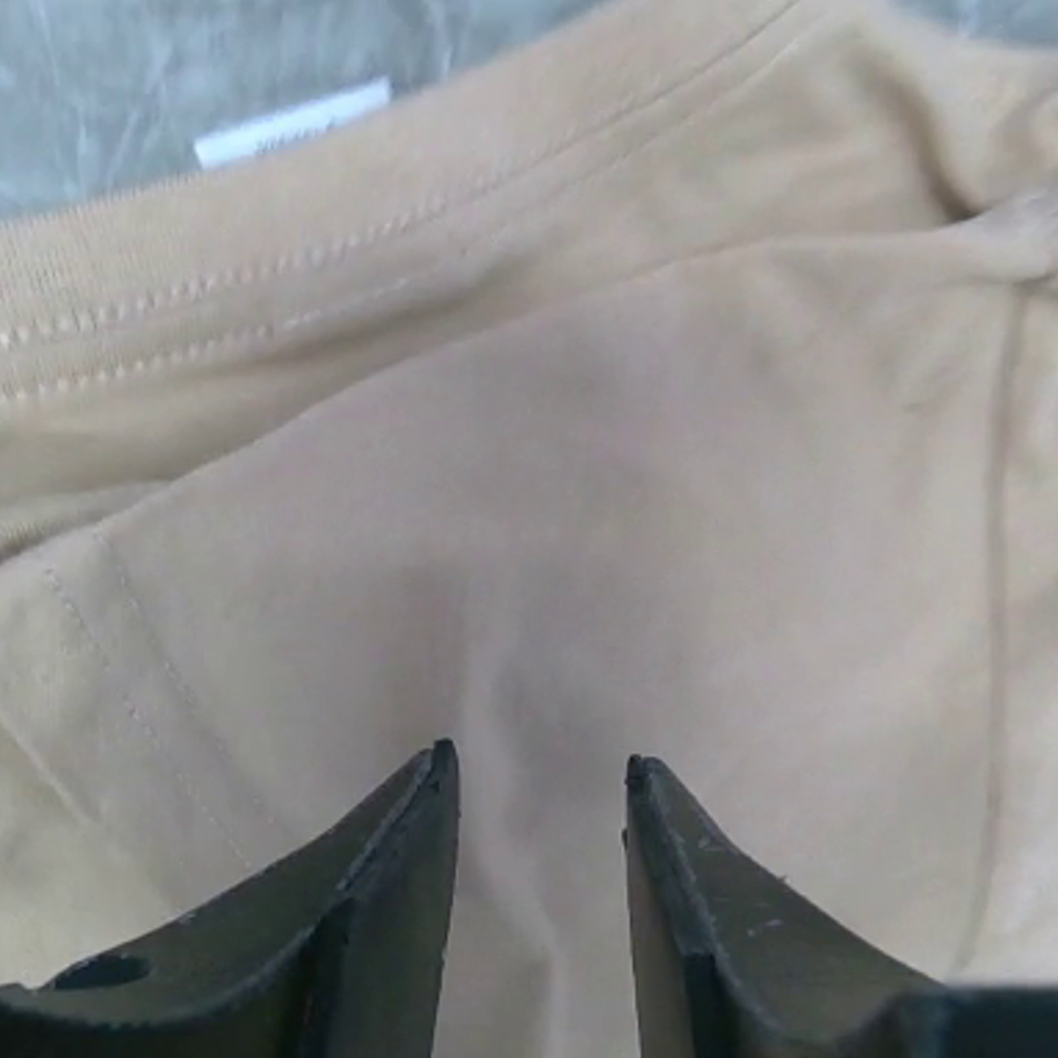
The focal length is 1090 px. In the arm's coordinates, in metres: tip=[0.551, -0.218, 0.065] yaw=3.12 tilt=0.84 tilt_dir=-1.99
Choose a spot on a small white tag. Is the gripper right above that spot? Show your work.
Small white tag: pixel (269, 131)
Where the gripper would land: (467, 730)
Gap right in the picture ≈ -0.030 m
Gap up in the picture ≈ 0.091 m
Picture right, in the arm's axes = (cos(yaw), sin(yaw)) = (cos(3.12), sin(3.12)) = (-1.000, 0.022)
Picture up, in the arm's axes = (-sin(yaw), cos(yaw)) = (-0.022, -1.000)
Move = gap right × picture right + gap up × picture up = -0.030 × (-1.000, 0.022) + 0.091 × (-0.022, -1.000) = (0.028, -0.092) m
Goal = tip + move = (0.551, -0.218) + (0.028, -0.092) = (0.579, -0.310) m
Length of the move = √(0.028² + (-0.092)²) = 0.096 m
Lined up (within 0.02 m)? 0.096 ≥ 0.02, so no
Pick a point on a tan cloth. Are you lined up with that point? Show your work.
Tan cloth: pixel (686, 390)
Where the gripper would land: (467, 730)
Gap right in the picture ≈ 0.038 m
Gap up in the picture ≈ 0.057 m
Picture right, in the arm's axes = (cos(yaw), sin(yaw)) = (cos(3.12), sin(3.12)) = (-1.000, 0.022)
Picture up, in the arm's axes = (-sin(yaw), cos(yaw)) = (-0.022, -1.000)
Move = gap right × picture right + gap up × picture up = 0.038 × (-1.000, 0.022) + 0.057 × (-0.022, -1.000) = (-0.039, -0.056) m
Goal = tip + move = (0.551, -0.218) + (-0.039, -0.056) = (0.512, -0.274) m
Length of the move = √((-0.039)² + (-0.056)²) = 0.068 m
Lined up (within 0.02 m)? 0.068 ≥ 0.02, so no
